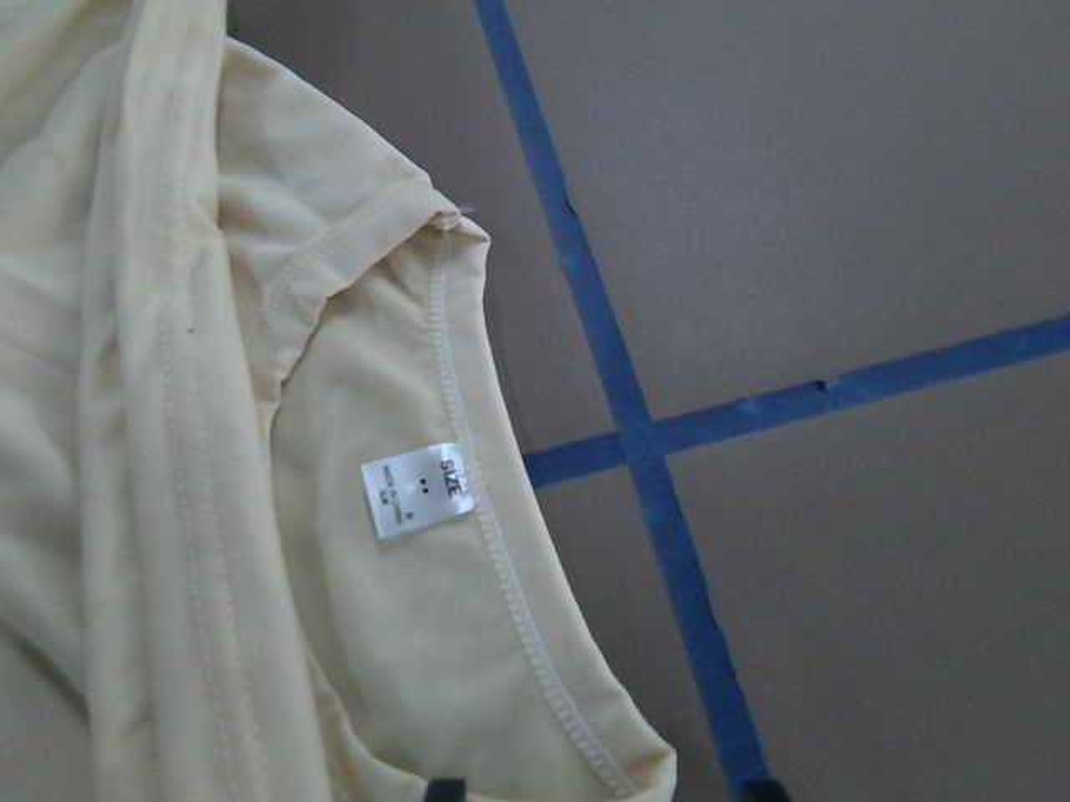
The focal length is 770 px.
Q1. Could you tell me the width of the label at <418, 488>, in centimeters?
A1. 2.5 centimeters

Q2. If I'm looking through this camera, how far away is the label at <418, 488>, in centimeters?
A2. 20.0 centimeters

